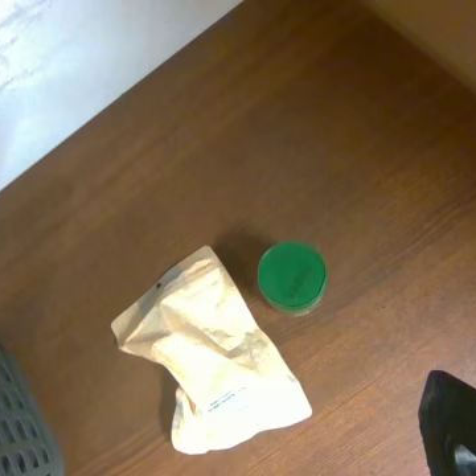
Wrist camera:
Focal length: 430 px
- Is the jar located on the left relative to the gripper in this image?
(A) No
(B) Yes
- (A) No
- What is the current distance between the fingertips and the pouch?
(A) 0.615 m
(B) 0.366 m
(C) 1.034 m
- (B) 0.366 m
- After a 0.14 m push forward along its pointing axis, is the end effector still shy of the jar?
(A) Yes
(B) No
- (A) Yes
